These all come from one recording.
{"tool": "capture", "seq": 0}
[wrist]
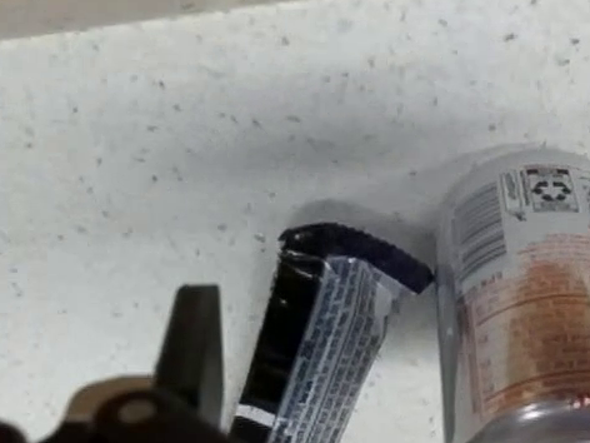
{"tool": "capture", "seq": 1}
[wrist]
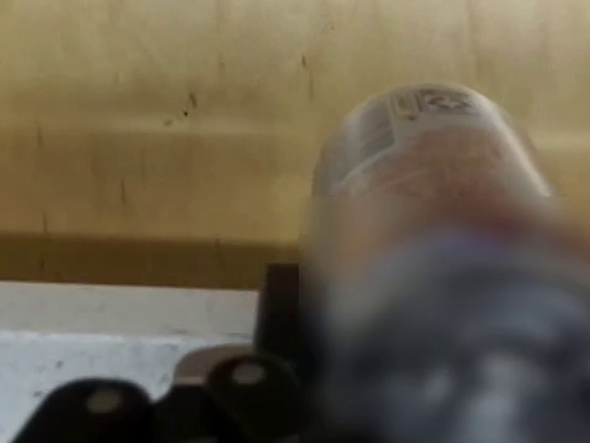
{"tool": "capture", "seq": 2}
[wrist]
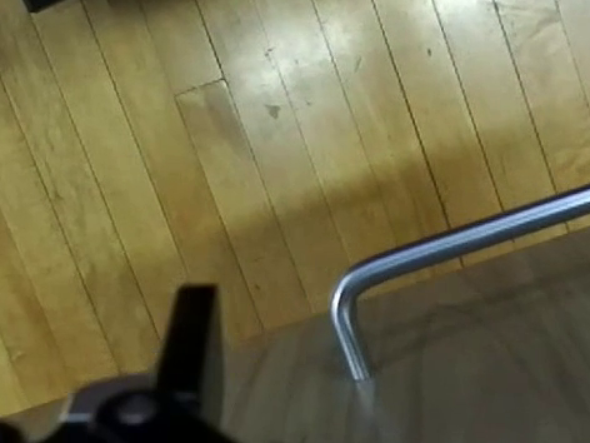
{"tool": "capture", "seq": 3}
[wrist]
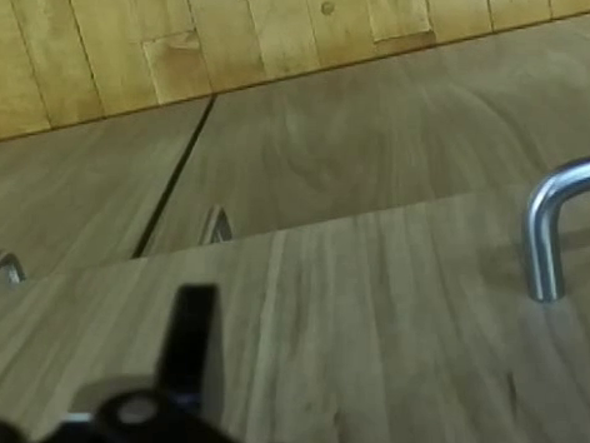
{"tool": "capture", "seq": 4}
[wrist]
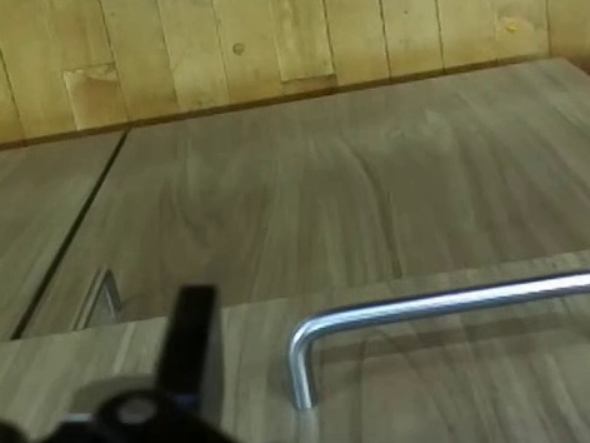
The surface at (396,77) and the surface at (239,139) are 236 mm apart.
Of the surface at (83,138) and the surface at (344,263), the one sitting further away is the surface at (83,138).
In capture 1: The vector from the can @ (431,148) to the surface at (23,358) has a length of 129 mm.
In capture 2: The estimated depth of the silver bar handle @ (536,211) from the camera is 249 mm.
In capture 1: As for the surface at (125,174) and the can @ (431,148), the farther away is the surface at (125,174).
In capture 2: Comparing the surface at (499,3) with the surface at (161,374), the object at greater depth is the surface at (499,3).
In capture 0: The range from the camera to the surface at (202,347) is 134 mm.
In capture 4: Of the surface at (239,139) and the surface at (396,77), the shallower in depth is the surface at (239,139).
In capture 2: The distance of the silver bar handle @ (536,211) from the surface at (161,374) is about 149 mm.
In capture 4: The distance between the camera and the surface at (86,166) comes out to 802 mm.
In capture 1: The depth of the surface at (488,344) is 139 mm.
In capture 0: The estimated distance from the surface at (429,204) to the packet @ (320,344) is 53 mm.
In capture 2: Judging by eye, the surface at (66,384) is 1035 mm from the camera.
